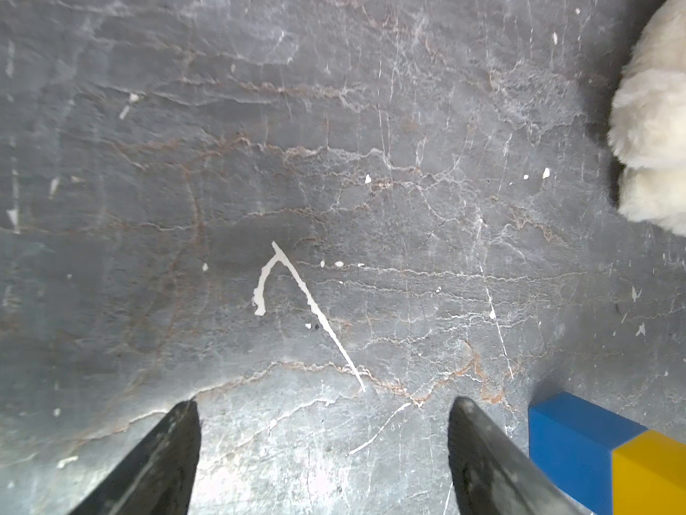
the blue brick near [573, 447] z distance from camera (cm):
18.3
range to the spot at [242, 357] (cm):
12.9
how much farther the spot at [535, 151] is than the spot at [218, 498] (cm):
6.1
